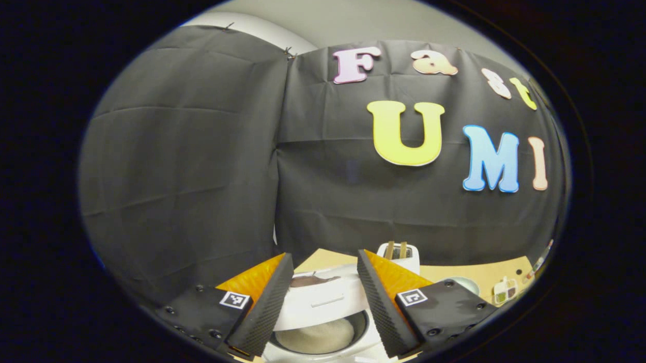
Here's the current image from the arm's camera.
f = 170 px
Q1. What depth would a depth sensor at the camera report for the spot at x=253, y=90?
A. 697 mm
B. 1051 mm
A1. A

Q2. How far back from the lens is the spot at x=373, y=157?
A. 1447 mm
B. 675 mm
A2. B

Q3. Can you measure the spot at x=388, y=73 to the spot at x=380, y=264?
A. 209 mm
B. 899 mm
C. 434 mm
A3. B

